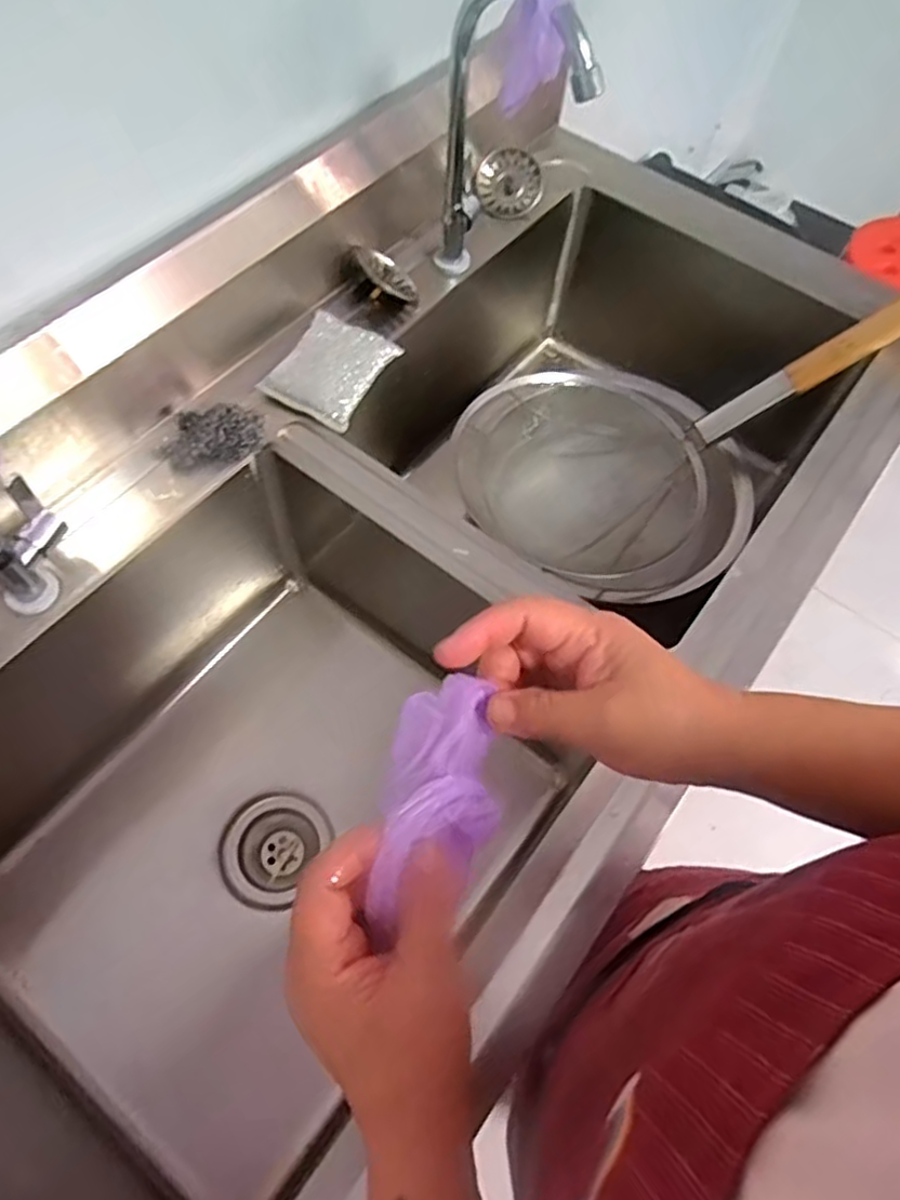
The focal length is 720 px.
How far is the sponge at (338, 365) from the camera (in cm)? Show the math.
Edges: (360, 326), (297, 413)
Physical size ≈ 10.6 cm
Size in the image = √((360 − 297)² + (413 − 326)²) = 107 px
Depth = focal length × physical size ÷ size in the image = 720 × 10.6 ÷ 107 = 71.3 cm
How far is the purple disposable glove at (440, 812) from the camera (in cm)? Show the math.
Edges: (440, 684), (391, 945)
Physical size ≈ 11.4 cm
Size in the image = √((440 − 391)² + (945 − 684)²) = 266 px
Depth = focal length × physical size ÷ size in the image = 720 × 11.4 ÷ 266 = 30.9 cm
